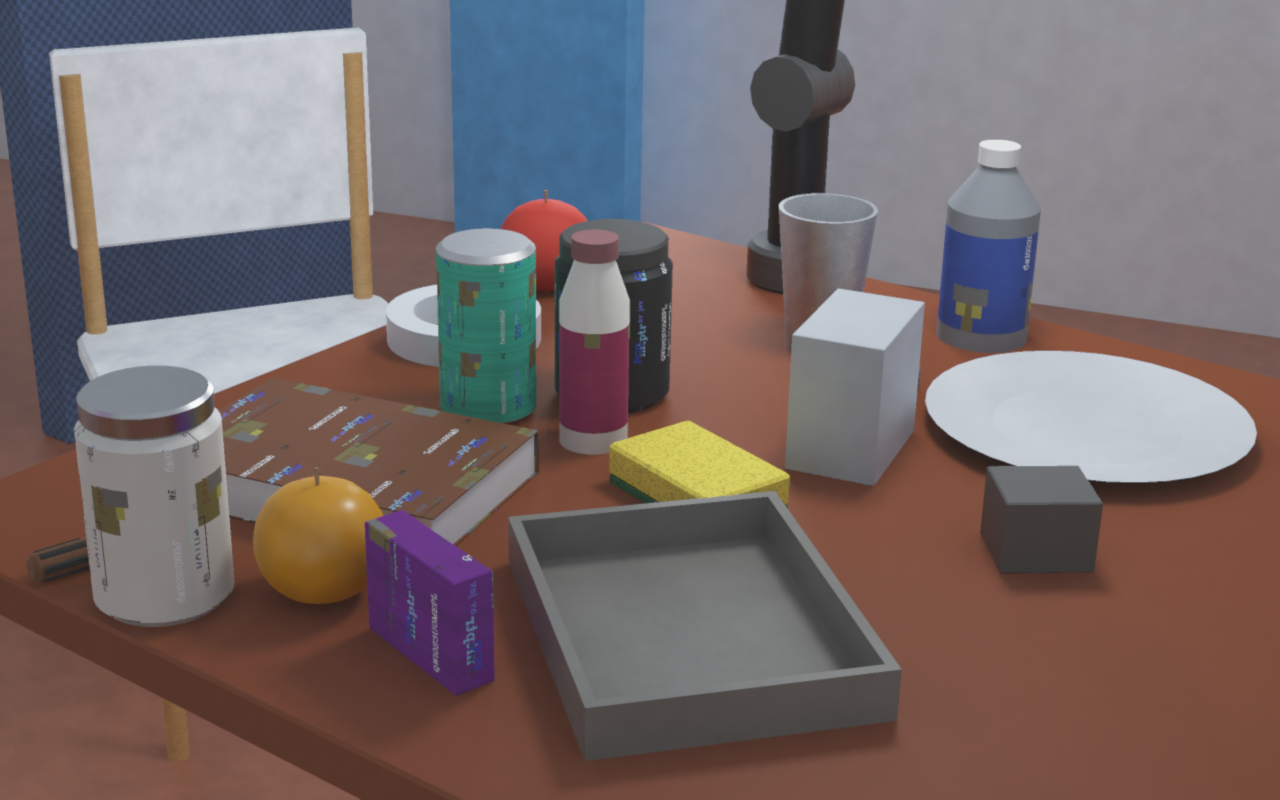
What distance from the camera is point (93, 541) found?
98.1cm

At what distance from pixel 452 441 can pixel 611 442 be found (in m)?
0.114

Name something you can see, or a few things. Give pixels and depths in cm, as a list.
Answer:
- jar [154,495]: 95.8 cm
- box [430,601]: 93.4 cm

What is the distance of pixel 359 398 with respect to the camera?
3.963 feet

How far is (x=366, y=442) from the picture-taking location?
114.5cm

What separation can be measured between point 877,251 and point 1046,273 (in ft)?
1.239

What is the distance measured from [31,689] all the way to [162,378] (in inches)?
67.76

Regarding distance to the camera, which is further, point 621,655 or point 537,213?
point 537,213

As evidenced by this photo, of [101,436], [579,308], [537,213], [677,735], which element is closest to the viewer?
[677,735]

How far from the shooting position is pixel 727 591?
1.036 meters

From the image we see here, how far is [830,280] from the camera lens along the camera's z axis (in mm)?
1336

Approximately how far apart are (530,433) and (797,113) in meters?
0.411

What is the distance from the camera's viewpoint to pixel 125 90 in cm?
243.9

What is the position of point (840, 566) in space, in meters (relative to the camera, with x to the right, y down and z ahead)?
(0.117, 0.097, 1.072)

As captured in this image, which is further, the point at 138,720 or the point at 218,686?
the point at 138,720

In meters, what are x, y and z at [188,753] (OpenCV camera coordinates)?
(-0.591, 0.463, 2.408)

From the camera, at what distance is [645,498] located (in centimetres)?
113.8

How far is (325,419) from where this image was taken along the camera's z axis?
117.6 cm
